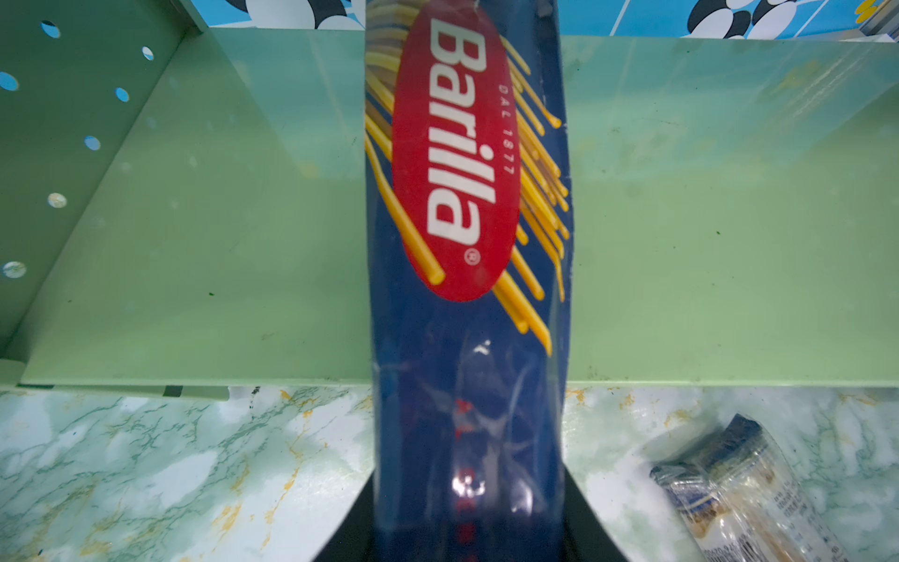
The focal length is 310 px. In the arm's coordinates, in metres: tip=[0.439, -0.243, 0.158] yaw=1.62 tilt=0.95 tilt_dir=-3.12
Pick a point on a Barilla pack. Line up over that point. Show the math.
Barilla pack: pixel (466, 145)
Going straight down, the gripper lands at: (463, 442)
Gap right in the image ≈ -0.001 m
Gap up in the image ≈ 0.059 m
Image right, in the arm's axes = (cos(yaw), sin(yaw)) = (cos(1.62), sin(1.62)) = (-0.049, 0.999)
Image up, in the arm's axes = (-sin(yaw), cos(yaw)) = (-0.999, -0.049)
Move = gap right * image right + gap up * image up = -0.001 * (-0.049, 0.999) + 0.059 * (-0.999, -0.049) = (-0.059, -0.004) m
Goal = tip + move = (0.439, -0.243) + (-0.059, -0.004) = (0.380, -0.247) m
Length of the move = sqrt((-0.059)^2 + (-0.004)^2) = 0.059 m
Lined up already (within 0.02 m)? 0.059 >= 0.02, so no
